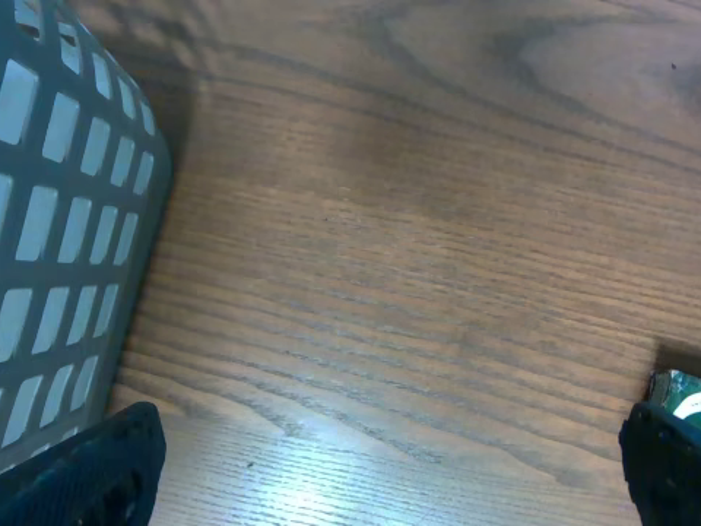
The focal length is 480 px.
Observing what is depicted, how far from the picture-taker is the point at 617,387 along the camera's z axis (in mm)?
263

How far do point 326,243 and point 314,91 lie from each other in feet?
0.306

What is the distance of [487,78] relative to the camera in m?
0.282

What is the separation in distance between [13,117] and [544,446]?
28.5 centimetres

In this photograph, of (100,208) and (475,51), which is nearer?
(100,208)

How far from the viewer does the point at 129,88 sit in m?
0.222

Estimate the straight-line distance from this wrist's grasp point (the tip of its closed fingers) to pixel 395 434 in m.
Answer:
0.191

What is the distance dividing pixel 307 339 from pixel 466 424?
0.344 ft

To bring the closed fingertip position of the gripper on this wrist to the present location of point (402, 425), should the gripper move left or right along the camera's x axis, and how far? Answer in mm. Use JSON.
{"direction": "right", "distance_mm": 24}

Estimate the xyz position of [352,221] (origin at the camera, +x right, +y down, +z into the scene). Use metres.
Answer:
(0.002, -0.025, 0.284)

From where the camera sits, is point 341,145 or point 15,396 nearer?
point 15,396

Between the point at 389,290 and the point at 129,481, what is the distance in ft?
0.661

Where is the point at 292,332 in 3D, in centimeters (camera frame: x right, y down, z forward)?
(-3.3, 4.1, 28.3)

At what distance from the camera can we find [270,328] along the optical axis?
0.284m

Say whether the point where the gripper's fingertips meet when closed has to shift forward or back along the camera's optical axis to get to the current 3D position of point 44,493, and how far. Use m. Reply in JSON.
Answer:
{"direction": "back", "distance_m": 0.025}

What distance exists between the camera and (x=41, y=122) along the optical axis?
0.535 ft

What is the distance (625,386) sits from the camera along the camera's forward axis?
0.861 ft

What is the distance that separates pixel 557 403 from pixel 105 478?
24.8cm

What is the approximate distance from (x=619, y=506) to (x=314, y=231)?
9.38 inches

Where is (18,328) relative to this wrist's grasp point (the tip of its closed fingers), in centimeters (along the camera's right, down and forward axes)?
(-12.4, -1.1, 8.2)

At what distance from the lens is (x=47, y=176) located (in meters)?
0.172

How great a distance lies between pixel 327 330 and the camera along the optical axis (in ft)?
0.921

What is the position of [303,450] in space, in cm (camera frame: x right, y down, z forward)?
(-2.7, 10.9, 27.8)

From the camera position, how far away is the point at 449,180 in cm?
28.0

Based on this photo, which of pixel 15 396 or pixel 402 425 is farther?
pixel 402 425

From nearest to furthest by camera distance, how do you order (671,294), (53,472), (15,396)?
(53,472) < (15,396) < (671,294)

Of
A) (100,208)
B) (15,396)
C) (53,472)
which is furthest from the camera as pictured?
(100,208)
